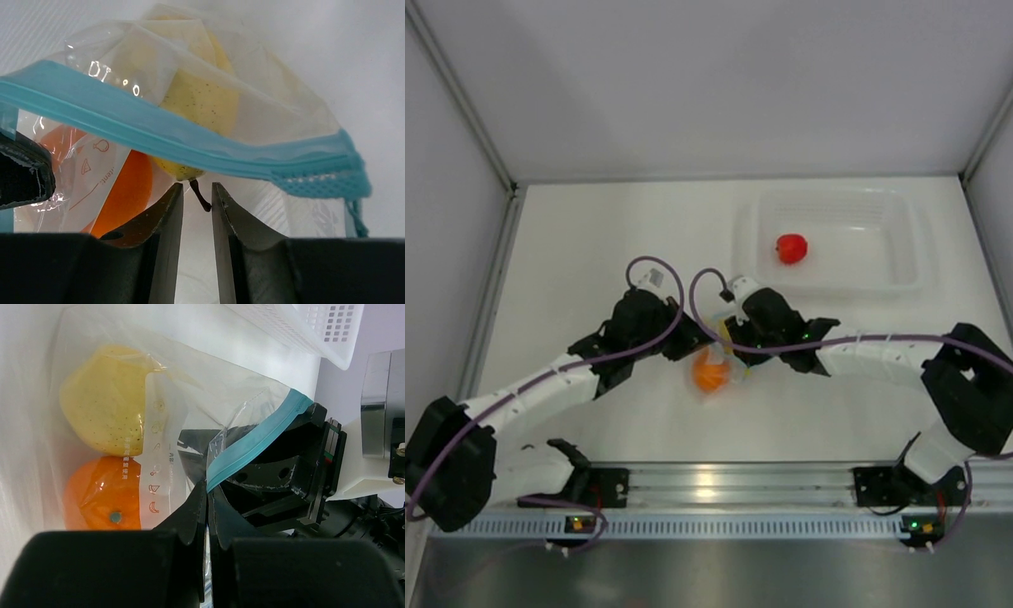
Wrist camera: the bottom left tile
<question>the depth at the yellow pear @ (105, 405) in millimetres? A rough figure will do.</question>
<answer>The picture puts the yellow pear @ (105, 405) at a depth of 178 millimeters.</answer>
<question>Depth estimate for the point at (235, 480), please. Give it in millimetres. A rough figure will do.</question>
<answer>Along the camera's viewing axis, the point at (235, 480) is 164 millimeters out.</answer>
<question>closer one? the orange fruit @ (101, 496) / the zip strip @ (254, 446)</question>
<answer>Depth-wise, of the orange fruit @ (101, 496) and the zip strip @ (254, 446), the nearer is the zip strip.</answer>
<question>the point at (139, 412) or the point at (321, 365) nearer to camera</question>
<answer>Depth-wise, of the point at (139, 412) and the point at (321, 365), the nearer is the point at (139, 412).</answer>
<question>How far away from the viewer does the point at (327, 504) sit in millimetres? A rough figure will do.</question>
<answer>The camera depth at the point at (327, 504) is 163 millimeters.</answer>
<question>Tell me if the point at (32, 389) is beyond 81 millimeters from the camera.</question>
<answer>Yes</answer>
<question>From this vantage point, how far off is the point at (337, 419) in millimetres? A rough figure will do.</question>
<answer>The camera sees the point at (337, 419) at a depth of 664 millimeters.</answer>
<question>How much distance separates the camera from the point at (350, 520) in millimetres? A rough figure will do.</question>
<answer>The range from the camera to the point at (350, 520) is 168 millimeters.</answer>
